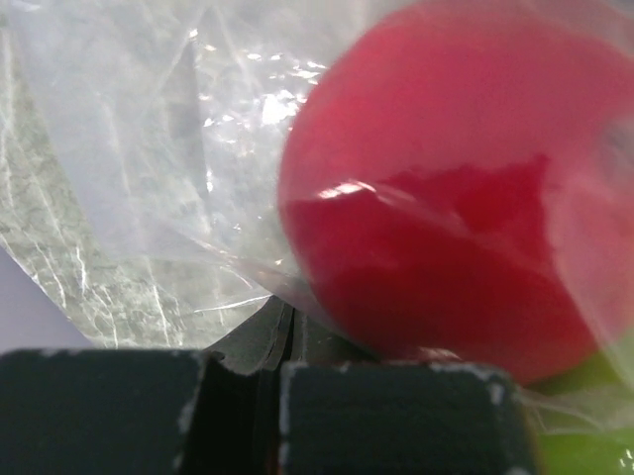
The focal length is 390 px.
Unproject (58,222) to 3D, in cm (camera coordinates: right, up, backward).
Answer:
(-12.9, 0.9, -19.3)

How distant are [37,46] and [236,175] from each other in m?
0.082

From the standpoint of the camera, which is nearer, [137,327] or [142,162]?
[142,162]

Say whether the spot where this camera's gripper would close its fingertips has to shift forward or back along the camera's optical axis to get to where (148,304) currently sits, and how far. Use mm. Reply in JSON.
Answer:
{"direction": "forward", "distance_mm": 67}

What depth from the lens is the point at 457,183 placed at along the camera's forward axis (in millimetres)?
79

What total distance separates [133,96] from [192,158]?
29mm

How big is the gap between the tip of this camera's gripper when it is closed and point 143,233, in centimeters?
8.3

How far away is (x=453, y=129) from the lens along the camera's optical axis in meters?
0.079

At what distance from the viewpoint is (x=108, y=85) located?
0.137 m

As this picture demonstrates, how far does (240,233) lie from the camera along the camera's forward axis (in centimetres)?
16.3

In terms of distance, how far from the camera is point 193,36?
0.118 meters

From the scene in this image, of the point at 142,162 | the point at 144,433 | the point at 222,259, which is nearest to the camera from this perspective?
the point at 144,433

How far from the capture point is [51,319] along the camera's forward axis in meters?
0.260

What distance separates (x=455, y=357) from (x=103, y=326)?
0.231 m

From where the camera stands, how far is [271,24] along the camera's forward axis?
110 mm

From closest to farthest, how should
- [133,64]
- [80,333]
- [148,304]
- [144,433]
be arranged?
[144,433], [133,64], [148,304], [80,333]

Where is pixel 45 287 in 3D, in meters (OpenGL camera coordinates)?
(-0.167, -0.029, -0.237)

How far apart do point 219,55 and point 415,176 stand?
0.078m

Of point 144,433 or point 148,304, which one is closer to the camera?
point 144,433

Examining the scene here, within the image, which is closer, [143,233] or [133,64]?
[133,64]

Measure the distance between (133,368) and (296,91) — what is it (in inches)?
4.10

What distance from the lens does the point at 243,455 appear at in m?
0.057

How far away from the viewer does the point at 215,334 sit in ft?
0.709

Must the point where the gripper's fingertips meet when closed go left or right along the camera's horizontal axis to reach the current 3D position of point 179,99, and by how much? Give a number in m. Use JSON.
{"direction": "left", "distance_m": 0.041}

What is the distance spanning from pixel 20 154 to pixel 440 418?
0.206 m

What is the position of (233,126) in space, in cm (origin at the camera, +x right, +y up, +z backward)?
(-2.8, 3.9, -13.3)

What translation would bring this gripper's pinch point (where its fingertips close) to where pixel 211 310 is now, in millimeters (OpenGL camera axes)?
(-49, -19, -54)
